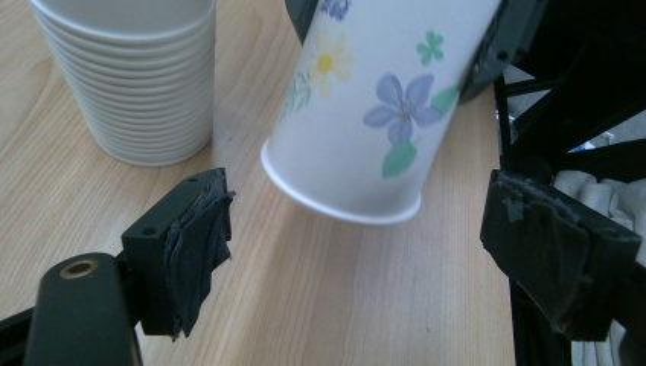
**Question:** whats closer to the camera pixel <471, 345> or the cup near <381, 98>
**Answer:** The cup near <381, 98> is closest.

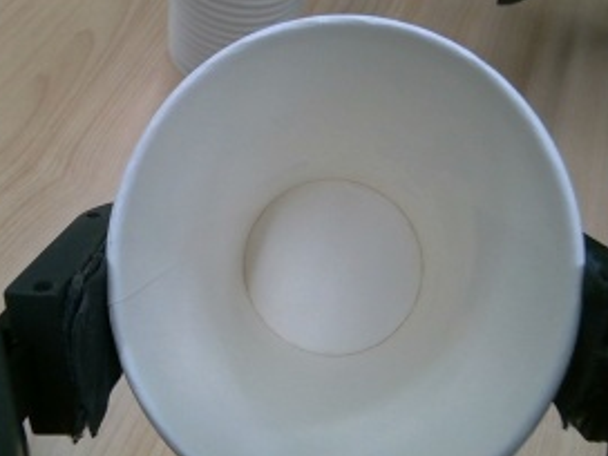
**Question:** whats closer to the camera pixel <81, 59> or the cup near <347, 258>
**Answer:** The cup near <347, 258> is closest.

